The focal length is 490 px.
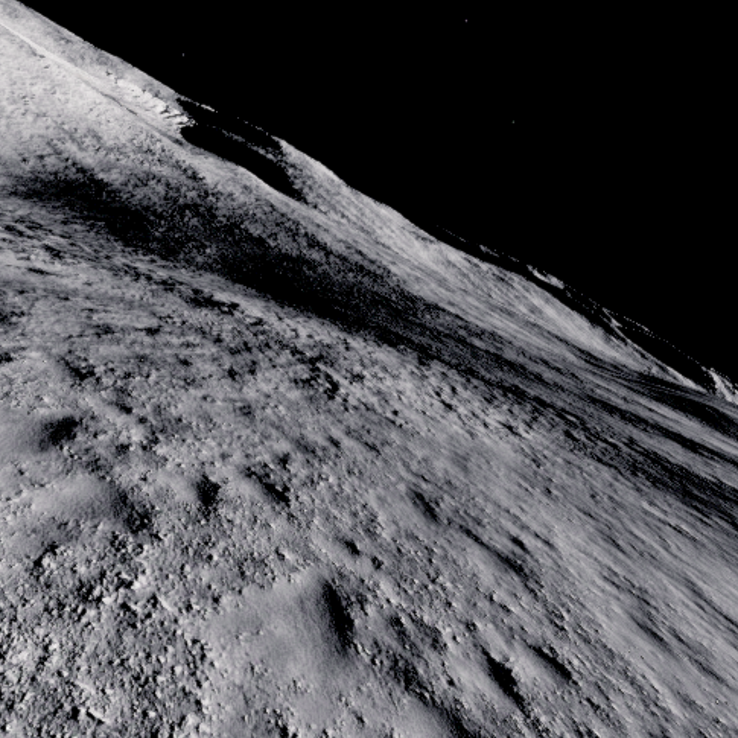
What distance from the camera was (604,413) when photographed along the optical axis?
39112 mm

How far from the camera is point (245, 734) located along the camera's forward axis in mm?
3610

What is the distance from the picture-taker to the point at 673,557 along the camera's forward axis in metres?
12.5

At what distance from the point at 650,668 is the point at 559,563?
2383 millimetres

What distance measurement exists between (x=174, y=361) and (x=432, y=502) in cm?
666

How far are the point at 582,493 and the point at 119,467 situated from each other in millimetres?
13520

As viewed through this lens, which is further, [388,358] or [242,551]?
[388,358]

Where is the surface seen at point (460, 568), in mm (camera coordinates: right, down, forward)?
(1369, 2918, 7274)

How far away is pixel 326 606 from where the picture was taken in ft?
17.2

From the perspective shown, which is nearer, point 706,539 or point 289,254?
point 706,539

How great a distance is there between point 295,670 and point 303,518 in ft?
8.52

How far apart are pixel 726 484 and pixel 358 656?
29540mm

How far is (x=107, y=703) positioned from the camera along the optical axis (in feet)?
11.3

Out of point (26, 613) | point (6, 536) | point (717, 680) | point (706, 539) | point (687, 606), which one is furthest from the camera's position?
point (706, 539)

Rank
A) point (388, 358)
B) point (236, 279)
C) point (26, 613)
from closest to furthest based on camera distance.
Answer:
point (26, 613) < point (388, 358) < point (236, 279)

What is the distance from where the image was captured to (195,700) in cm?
370

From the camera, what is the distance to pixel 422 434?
14.2 meters

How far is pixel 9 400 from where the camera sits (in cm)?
669

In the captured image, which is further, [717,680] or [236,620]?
[717,680]

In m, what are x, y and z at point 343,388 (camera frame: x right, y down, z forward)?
(-0.79, 0.60, 15.93)

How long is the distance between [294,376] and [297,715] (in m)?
11.4

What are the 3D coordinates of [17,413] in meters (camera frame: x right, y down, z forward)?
(-4.40, 0.53, 6.48)

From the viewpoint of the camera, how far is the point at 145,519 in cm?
546
